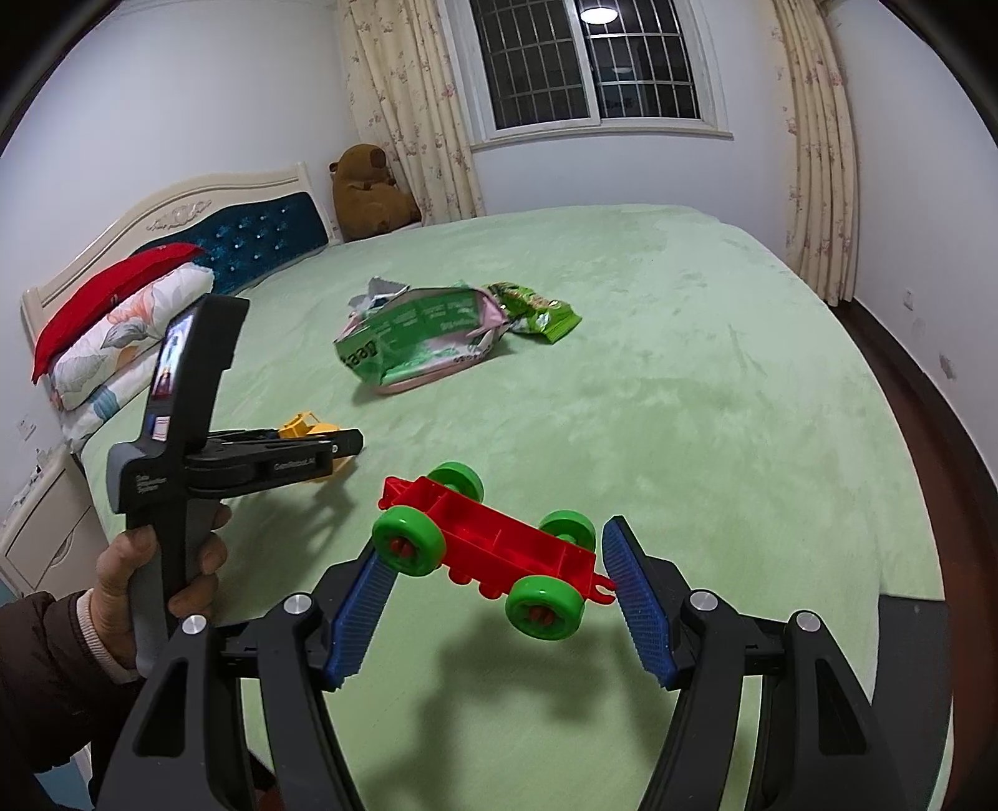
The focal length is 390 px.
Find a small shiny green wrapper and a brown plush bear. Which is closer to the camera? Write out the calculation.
Small shiny green wrapper: pixel (536, 308), depth ≈ 37.4 cm
Brown plush bear: pixel (368, 189), depth ≈ 191.1 cm
Compare the depths: 37.4 < 191.1
Answer: small shiny green wrapper
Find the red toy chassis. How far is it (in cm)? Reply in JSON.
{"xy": [499, 543], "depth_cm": 11.1}
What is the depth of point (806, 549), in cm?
14.3
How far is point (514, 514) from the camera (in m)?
0.204
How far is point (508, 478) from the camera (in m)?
0.227
